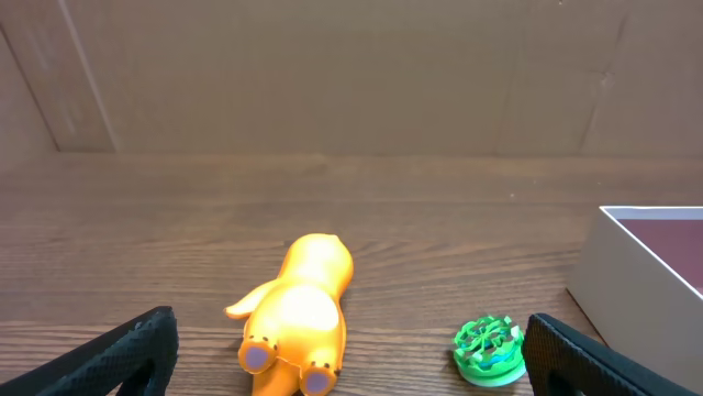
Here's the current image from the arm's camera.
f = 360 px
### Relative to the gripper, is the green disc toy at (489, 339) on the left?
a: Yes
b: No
b

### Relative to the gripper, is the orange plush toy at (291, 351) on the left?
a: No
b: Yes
b

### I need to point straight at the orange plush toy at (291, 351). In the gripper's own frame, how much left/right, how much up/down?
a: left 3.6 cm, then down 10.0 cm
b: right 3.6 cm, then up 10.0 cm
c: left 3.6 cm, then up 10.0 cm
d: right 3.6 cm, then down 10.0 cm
a

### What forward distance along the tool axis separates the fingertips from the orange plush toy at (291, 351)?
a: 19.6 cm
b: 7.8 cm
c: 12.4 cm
b

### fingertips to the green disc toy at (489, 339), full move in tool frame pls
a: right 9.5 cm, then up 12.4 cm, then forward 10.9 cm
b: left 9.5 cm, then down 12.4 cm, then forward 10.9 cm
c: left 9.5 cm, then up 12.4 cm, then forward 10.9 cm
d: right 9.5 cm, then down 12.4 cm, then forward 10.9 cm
d

